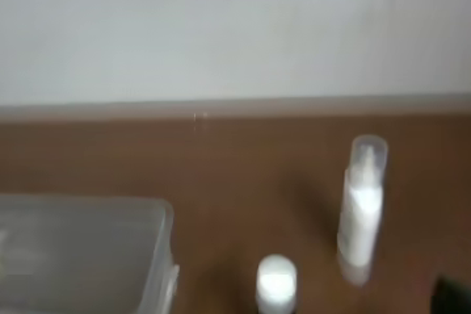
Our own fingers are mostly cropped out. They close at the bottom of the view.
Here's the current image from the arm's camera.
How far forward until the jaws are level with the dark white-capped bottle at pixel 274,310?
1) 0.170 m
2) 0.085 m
1

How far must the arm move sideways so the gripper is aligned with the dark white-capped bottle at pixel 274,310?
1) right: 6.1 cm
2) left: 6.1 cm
1

